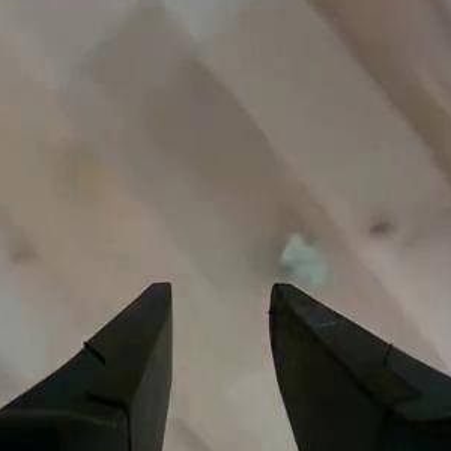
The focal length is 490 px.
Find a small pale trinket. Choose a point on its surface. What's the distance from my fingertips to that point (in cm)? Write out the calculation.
Where the fingertips would meet: at (234, 315), depth: about 10.9 cm
Small pale trinket: at (304, 262), depth: about 15.5 cm
Forward = object depth - fingertip depth = 15.5 - 10.9 = 4.6 cm
Right of the fingertips: about 2.6 cm
Down from the fingertips: about -0.9 cm
Distance = sqrt(forward^2 + right^2 + down^2) = sqrt(4.6^2 + 2.6^2 + (-0.9)^2) = 5.4 cm
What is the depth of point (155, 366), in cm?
7.6
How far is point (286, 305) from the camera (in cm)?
9.5
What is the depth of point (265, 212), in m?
0.152
